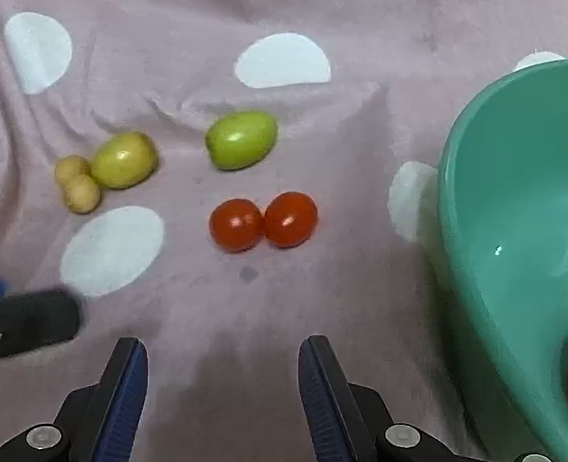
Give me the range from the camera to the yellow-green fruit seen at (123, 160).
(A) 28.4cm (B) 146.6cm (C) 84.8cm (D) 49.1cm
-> (A)
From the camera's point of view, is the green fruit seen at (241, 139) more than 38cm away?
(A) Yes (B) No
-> (B)
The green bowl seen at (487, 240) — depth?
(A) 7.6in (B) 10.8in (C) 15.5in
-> (A)
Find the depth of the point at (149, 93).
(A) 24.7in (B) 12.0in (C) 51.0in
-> (B)
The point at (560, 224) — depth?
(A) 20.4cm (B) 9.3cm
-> (A)
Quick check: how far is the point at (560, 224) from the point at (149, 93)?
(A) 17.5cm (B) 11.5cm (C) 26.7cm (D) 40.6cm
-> (C)
